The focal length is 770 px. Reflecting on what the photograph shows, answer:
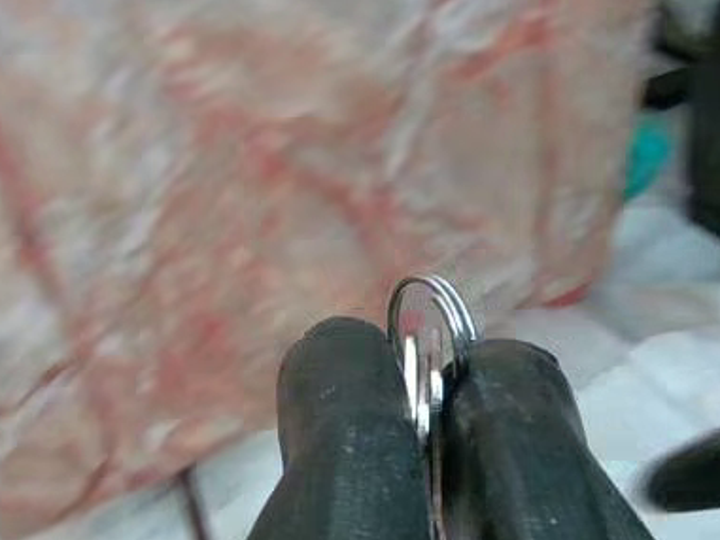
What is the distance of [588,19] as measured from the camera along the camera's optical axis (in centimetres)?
85.2

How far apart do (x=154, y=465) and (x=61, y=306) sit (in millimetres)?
224

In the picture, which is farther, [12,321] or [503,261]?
[503,261]

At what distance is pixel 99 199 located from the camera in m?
0.64

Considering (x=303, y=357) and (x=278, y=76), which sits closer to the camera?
(x=303, y=357)

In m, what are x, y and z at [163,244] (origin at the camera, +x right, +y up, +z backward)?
(-0.175, 0.021, -0.692)

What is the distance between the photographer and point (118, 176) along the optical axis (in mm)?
644

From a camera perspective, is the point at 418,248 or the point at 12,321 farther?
the point at 418,248

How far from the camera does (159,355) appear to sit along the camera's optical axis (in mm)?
743

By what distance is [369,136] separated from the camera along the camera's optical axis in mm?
764

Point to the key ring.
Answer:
(428, 306)

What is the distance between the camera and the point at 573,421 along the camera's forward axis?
77 millimetres

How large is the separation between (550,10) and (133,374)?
1.858 feet

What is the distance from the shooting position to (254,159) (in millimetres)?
704

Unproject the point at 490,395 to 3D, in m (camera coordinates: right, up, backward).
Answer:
(0.014, -0.013, -0.079)

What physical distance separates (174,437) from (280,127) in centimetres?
34.3

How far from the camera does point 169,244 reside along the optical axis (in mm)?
695

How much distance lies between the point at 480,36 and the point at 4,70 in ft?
1.46
